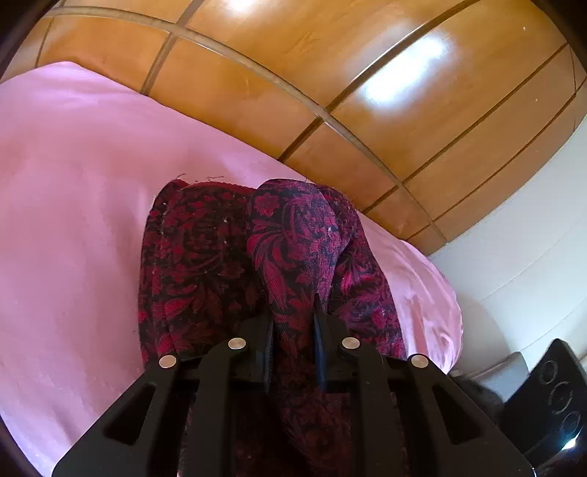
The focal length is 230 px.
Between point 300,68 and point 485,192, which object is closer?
point 300,68

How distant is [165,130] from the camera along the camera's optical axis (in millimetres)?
307

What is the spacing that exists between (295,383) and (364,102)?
0.59 meters

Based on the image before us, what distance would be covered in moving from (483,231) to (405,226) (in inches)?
21.16

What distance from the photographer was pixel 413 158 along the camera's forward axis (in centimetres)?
62.5

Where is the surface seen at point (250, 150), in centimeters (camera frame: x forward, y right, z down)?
(46.9, -9.7, -20.3)

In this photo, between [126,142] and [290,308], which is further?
[126,142]

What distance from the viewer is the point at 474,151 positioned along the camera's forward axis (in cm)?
58.5

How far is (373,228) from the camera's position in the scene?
0.73 metres

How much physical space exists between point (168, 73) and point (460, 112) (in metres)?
0.80

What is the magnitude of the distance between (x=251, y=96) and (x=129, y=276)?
450mm

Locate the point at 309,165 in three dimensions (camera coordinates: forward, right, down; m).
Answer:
(0.622, 0.043, -0.219)

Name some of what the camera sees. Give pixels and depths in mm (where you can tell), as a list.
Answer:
- pink bedsheet [73, 206]
- glossy wooden panelled headboard [330, 91]: 443 mm
- red-and-black patterned garment [235, 257]

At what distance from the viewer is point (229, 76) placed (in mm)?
376

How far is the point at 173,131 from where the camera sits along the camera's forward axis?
1.043 ft

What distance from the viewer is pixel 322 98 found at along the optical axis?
17.98 inches

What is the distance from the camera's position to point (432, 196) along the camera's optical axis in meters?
0.77

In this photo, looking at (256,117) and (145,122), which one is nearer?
(145,122)
